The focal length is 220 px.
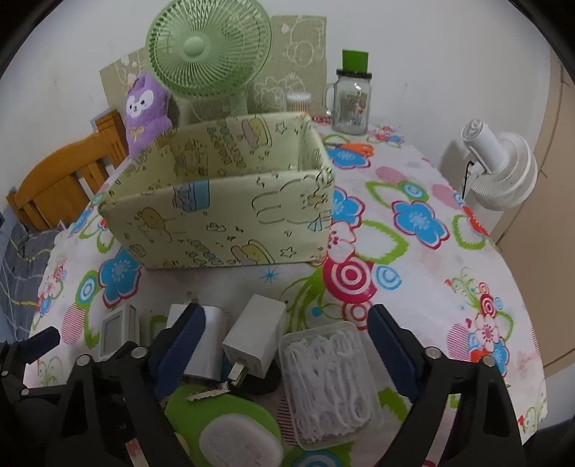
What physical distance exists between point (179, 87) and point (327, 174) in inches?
12.79

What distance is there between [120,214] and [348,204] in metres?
0.24

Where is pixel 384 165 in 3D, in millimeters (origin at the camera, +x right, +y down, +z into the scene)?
(163, -134, 325)

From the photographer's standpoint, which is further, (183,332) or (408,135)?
(408,135)

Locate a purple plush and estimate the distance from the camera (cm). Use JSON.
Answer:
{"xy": [145, 107], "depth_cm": 35.1}

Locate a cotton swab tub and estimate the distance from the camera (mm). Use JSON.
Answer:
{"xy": [298, 102], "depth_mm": 405}

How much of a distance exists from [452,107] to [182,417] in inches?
35.17

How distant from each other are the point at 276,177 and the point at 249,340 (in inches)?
4.06

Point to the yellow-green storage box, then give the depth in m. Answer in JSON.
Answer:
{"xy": [222, 215], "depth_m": 0.153}

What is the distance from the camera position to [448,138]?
53.4 centimetres

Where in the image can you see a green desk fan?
(208, 46)

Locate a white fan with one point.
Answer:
[499,169]

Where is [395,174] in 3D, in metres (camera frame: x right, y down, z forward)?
(0.175, -0.115, 0.309)

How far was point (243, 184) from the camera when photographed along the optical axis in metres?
0.14

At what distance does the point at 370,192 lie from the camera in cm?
27.8

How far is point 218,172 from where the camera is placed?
0.28 metres

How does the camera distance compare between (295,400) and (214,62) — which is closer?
(295,400)

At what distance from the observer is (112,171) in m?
0.53

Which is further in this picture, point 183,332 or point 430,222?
point 430,222

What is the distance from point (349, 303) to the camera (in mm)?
181

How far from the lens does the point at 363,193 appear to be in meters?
0.28

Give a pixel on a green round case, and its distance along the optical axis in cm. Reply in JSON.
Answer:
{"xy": [222, 427], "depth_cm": 10.1}

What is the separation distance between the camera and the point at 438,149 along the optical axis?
570 millimetres
